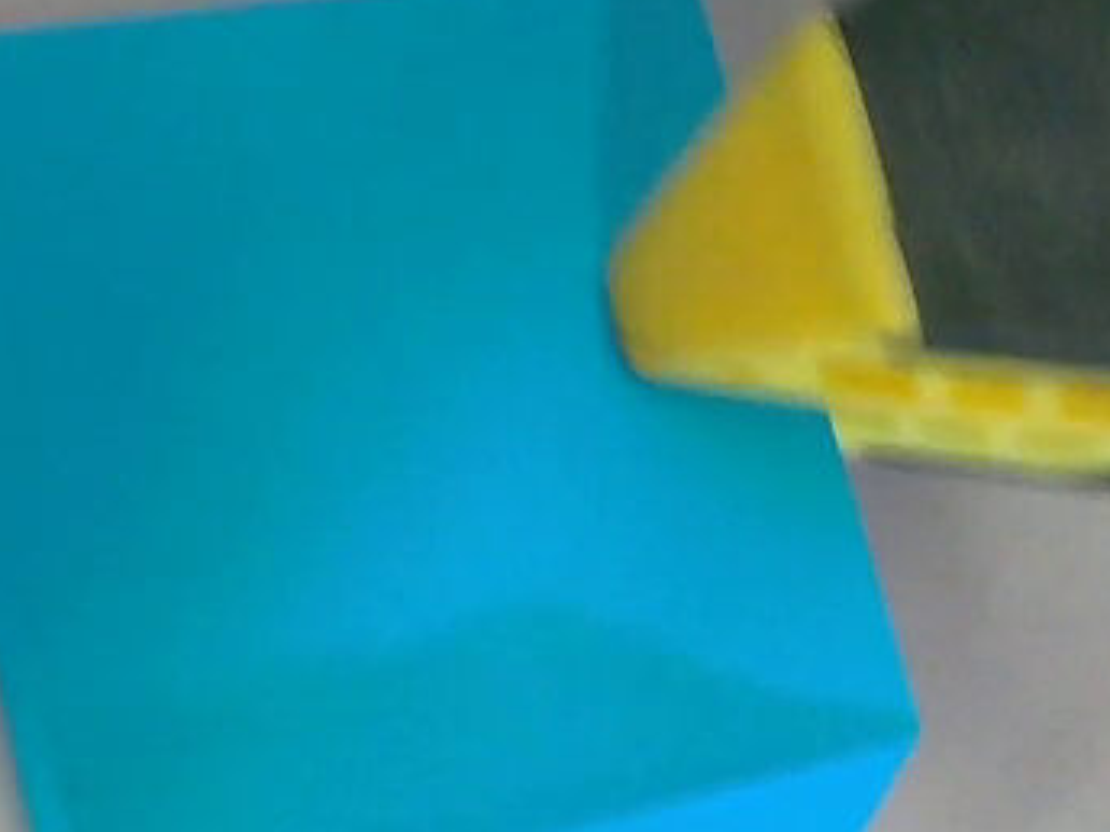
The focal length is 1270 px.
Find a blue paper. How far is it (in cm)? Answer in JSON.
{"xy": [446, 665], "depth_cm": 14.5}
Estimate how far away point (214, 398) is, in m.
0.146
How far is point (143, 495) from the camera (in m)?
0.144
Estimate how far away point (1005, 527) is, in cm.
24.0
